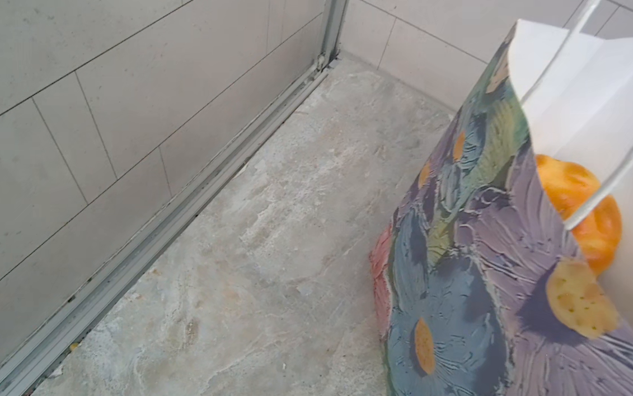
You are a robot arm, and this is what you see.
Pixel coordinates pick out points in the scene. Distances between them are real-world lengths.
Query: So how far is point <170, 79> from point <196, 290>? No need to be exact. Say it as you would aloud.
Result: Twenty centimetres
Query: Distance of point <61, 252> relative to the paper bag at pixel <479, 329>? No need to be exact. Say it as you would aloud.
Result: Thirty-six centimetres
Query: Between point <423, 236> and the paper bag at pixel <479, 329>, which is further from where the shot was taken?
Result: Point <423, 236>
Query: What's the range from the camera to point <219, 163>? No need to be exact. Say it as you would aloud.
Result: Fifty centimetres
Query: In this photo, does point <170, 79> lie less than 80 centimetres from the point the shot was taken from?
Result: Yep
